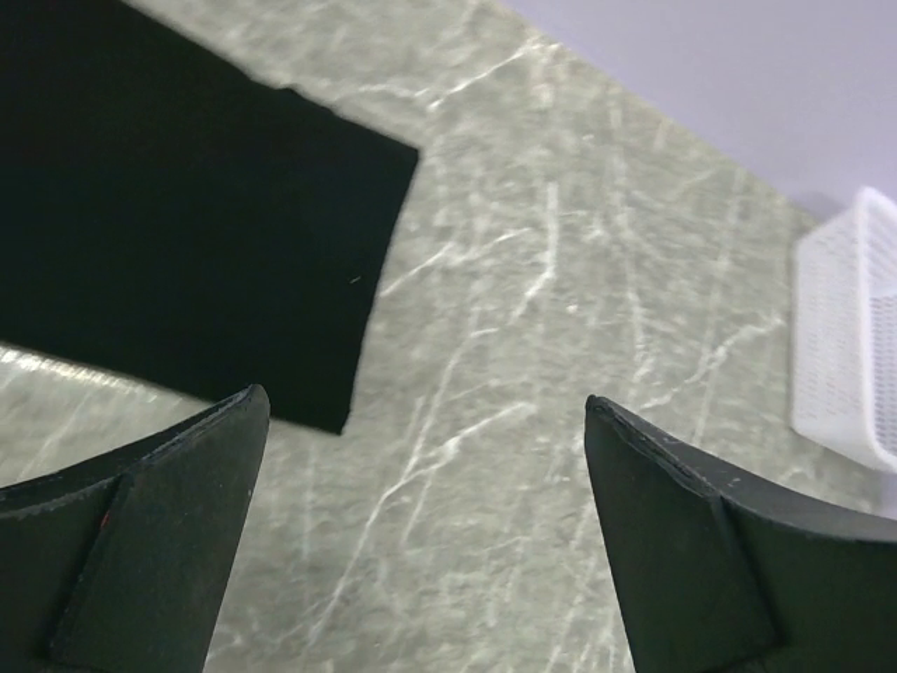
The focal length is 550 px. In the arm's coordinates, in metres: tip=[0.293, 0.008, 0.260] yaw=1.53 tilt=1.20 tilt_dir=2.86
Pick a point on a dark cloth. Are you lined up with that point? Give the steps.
Dark cloth: pixel (198, 218)
Where the gripper would land, going straight down: (246, 446)
Offset right in the image ≈ -0.046 m
Offset up in the image ≈ 0.147 m
Image right, in the arm's axes = (cos(yaw), sin(yaw)) = (cos(1.53), sin(1.53)) = (0.041, 0.999)
Image up, in the arm's axes = (-sin(yaw), cos(yaw)) = (-0.999, 0.041)
Move = offset right * image right + offset up * image up = -0.046 * (0.041, 0.999) + 0.147 * (-0.999, 0.041) = (-0.149, -0.040) m
New position = tip + move = (0.293, 0.008) + (-0.149, -0.040) = (0.144, -0.032) m
Length of the move = sqrt((-0.149)^2 + (-0.040)^2) = 0.154 m
Lined up (within 0.02 m)? 0.154 >= 0.02, so no
